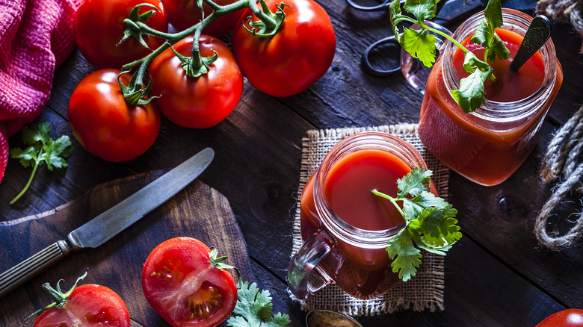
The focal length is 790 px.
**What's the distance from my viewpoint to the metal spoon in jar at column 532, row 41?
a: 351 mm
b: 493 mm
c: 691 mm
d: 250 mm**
b

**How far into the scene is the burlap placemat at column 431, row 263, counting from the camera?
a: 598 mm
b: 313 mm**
a

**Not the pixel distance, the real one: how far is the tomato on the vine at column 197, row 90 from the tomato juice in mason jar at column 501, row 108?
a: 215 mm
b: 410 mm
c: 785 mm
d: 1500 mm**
a

